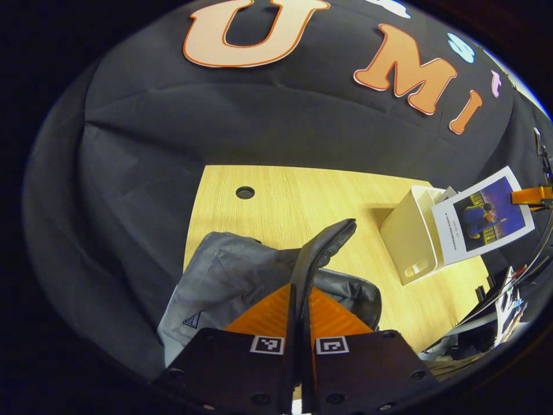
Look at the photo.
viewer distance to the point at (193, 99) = 39 cm
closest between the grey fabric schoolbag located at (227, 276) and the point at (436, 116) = The grey fabric schoolbag located at (227, 276)
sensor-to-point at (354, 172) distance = 74 cm
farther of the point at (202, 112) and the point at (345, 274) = The point at (202, 112)
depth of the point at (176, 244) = 75 cm
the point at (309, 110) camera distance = 47 cm
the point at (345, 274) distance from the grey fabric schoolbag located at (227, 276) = 25 cm
